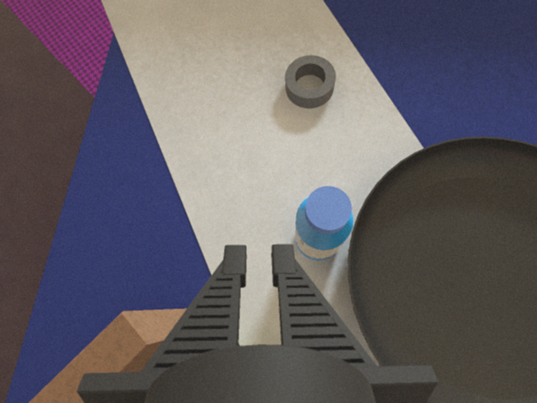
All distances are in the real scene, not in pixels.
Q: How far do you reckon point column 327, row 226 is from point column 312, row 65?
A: around 22 centimeters
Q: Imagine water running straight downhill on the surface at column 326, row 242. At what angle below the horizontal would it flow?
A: around 69°
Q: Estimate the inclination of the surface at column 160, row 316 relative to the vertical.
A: around 0°
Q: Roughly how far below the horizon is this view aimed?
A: around 73°
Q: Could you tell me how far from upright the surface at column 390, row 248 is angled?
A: around 90°
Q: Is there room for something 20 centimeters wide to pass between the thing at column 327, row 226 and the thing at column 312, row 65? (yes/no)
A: no
